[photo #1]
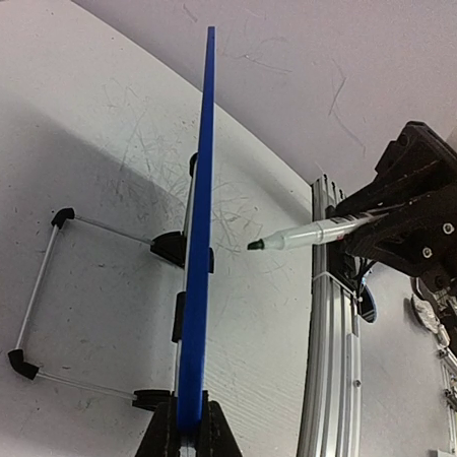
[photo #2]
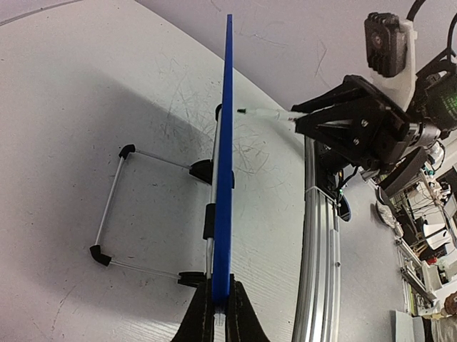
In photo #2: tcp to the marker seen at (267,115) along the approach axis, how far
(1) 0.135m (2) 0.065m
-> 1
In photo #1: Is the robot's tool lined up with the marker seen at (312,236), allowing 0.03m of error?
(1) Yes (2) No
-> 2
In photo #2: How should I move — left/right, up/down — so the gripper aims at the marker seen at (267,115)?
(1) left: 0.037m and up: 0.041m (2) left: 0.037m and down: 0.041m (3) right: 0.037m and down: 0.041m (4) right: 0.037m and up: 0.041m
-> 4
